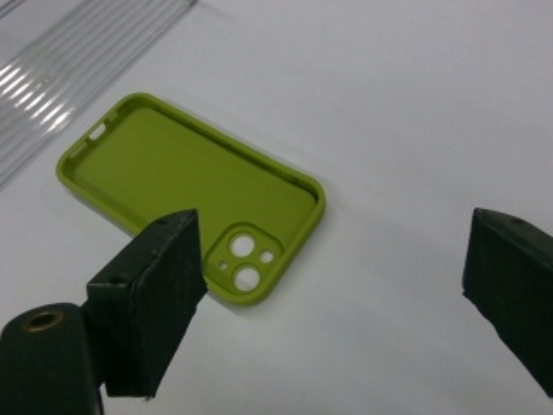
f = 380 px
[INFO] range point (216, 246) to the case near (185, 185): 44 millimeters
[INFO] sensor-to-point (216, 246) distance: 201 millimeters
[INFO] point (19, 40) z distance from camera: 315 millimeters
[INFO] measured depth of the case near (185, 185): 221 millimeters
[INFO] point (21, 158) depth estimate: 254 millimeters
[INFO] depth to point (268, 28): 279 millimeters
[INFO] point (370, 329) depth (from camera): 173 millimeters
